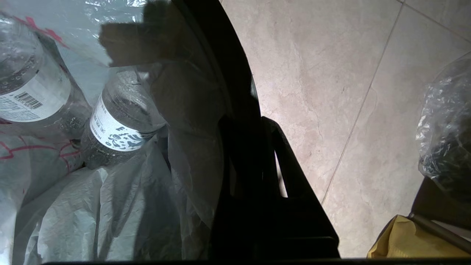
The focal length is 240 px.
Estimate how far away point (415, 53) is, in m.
0.44
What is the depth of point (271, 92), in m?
0.40
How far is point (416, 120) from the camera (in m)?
0.47
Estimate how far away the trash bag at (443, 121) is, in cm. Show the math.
Actual span ≈ 24.2 cm
Endpoints: (443, 70), (443, 190)
Span in the image = 190 − 70 = 120 px
Distance = focal length × actual span / span in the image = 240 × 24.2 / 120 = 48.4 cm
